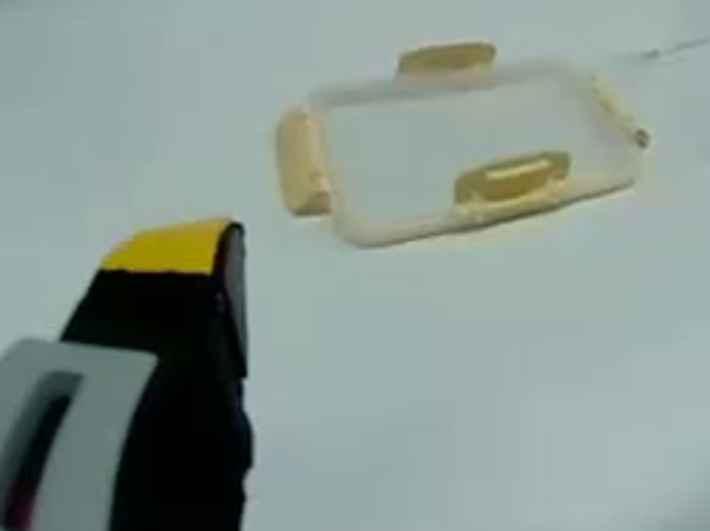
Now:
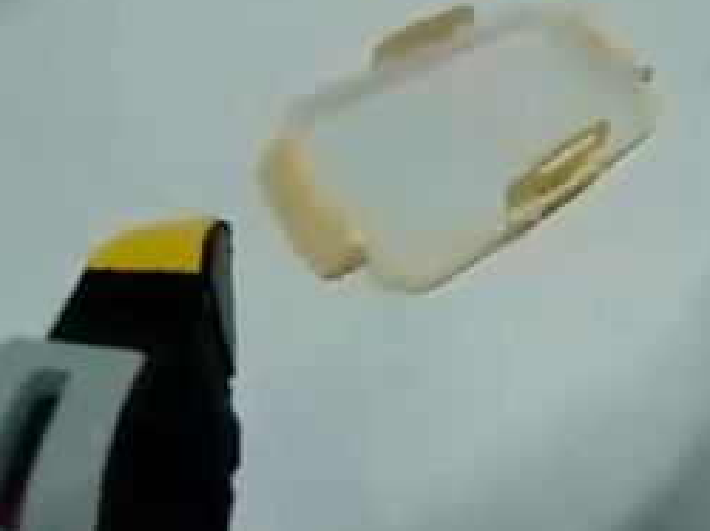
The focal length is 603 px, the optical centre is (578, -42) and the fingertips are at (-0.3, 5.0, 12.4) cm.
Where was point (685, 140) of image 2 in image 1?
[659, 198]
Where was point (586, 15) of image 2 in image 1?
[598, 82]
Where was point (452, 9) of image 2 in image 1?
[472, 45]
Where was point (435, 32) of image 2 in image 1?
[455, 62]
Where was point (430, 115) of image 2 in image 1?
[431, 125]
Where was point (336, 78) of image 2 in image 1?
[361, 80]
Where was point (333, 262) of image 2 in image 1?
[301, 201]
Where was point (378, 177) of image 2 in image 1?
[368, 159]
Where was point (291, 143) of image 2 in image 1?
[306, 118]
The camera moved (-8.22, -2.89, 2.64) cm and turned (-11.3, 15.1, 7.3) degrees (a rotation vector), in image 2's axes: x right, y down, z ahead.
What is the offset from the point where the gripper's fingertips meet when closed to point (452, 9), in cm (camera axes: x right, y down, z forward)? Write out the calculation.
In image 1: (472, 45)
Lens distortion: small
Without the rotation = (472, 45) rotated by (11.3, -15.1, -7.3) degrees = (304, -48)
Parallax in x = 304 - 452 = -148 px
Pixels from centre = 304 - 578 = -274 px
Depth = (focal length * move right - pixels from centre * move ahead) / parallax = (603 * (-8.22) - (-274) * 2.64) / (-148) = (-4956.66 - (-723.36)) / (-148) = -4233.3 / (-148) = 28.6 cm
Right of the camera = (x - centre x) * depth / focal length = (452 - 578) * 28.6 / 603 = -6.0 cm
Down from the camera = (y - centre y) * depth / focal length = (9 - (-42)) * 28.6 / 603 = 2.4 cm
From the fingertips = (right, down, depth) - fingertips = (-6.0, 2.4, 28.6) - (-0.3, 5.0, 12.4) = (-5.7, -2.6, 16.2) cm
Between the fingers? no
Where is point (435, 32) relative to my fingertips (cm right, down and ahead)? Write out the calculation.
In image 1: (455, 62)
Lens distortion: small
Without the rotation = (455, 62) rotated by (11.3, -15.1, -7.3) degrees = (288, -28)
Parallax in x = 288 - 435 = -147 px
Pixels from centre = 288 - 578 = -290 px
Depth = (focal length * move right - pixels from centre * move ahead) / parallax = (603 * (-8.22) - (-290) * 2.64) / (-147) = (-4956.66 - (-765.6)) / (-147) = -4191.06 / (-147) = 28.5 cm
Right of the camera: about -6.9 cm
Down from the camera: about 3.6 cm
From the fingertips = (right, down, depth) - fingertips = (-6.9, 3.6, 28.5) - (-0.3, 5.0, 12.4) = (-6.6, -1.4, 16.1) cm
Between the fingers? no
